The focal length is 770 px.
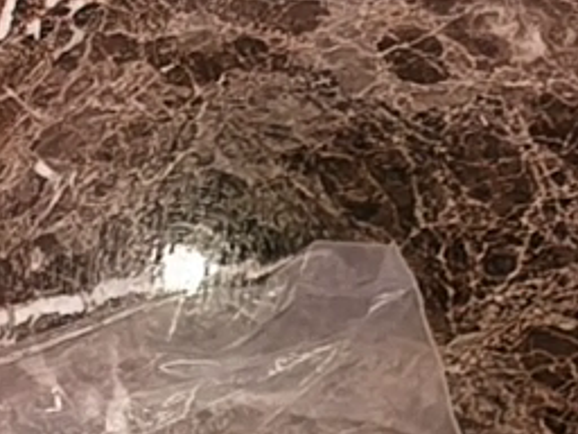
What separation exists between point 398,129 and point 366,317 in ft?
0.15

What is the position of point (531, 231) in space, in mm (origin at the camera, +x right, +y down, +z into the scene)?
(56, 3, 175)

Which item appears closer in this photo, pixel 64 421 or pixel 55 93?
pixel 64 421

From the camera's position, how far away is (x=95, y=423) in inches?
7.72

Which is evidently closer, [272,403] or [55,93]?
[272,403]

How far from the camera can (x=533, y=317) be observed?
0.559 feet

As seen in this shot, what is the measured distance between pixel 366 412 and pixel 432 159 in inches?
2.47

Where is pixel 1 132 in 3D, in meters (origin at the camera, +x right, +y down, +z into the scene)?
(-0.088, -0.027, 0.226)

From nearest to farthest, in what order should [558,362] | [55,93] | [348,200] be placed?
[558,362] → [348,200] → [55,93]

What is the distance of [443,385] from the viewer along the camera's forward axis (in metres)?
0.17

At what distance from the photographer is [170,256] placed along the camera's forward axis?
7.88 inches

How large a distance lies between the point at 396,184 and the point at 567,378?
0.06 metres

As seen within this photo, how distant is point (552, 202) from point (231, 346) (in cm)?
8.5

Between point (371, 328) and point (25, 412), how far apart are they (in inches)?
3.93

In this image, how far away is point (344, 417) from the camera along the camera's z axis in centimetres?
17.8

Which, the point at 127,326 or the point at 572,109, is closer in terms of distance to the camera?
the point at 572,109

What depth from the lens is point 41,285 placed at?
210 mm

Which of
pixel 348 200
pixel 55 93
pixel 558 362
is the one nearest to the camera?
pixel 558 362

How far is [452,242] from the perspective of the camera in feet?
0.59

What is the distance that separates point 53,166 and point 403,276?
0.11m

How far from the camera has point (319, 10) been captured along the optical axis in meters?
0.20

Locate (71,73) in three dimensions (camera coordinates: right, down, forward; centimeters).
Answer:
(-6.5, -4.3, 22.3)

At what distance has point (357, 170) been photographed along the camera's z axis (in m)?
0.19
